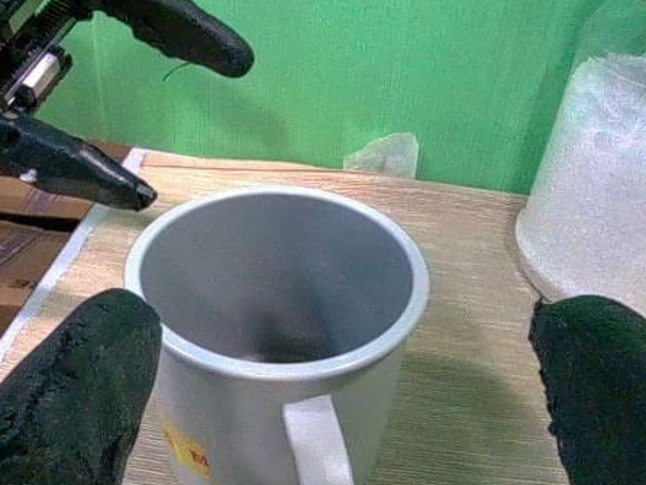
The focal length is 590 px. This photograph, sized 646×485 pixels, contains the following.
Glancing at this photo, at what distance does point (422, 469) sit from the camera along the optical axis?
204 mm

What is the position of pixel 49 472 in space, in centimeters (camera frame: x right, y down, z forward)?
(-3.0, 2.5, 6.2)

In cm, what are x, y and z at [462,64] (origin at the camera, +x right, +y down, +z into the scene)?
(7.7, -9.8, 33.0)

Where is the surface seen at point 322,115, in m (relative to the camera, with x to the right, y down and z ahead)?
(-0.001, -0.077, 0.362)

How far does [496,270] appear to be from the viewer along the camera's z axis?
30.0 centimetres

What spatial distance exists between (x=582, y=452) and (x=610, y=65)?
202 millimetres

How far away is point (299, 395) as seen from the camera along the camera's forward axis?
0.453 ft

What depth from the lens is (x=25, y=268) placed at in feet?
1.750

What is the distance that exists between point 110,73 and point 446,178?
0.223 metres

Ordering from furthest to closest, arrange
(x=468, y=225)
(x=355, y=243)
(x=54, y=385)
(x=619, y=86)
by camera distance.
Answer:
(x=468, y=225) → (x=619, y=86) → (x=355, y=243) → (x=54, y=385)

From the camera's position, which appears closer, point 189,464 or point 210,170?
point 189,464

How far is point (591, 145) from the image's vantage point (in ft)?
0.808

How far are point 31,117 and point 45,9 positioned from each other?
0.185 feet

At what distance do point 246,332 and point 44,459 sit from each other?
0.166 m

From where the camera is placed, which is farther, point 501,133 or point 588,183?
point 501,133

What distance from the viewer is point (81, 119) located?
0.400 metres

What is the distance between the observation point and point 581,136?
25.1 centimetres

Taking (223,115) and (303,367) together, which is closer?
(303,367)

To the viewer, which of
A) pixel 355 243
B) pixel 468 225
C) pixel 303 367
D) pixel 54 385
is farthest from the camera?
pixel 468 225

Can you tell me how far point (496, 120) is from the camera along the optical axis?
341 mm

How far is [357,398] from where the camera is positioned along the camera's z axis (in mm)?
149

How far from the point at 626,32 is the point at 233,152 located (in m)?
0.234

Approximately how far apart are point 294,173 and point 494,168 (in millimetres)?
122
